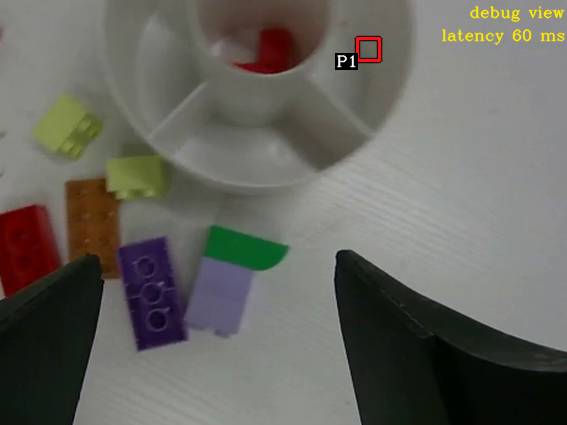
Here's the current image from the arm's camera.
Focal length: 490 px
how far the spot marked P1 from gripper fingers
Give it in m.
Measured at the fingertips, my distance to the spot marked P1 is 0.195m.
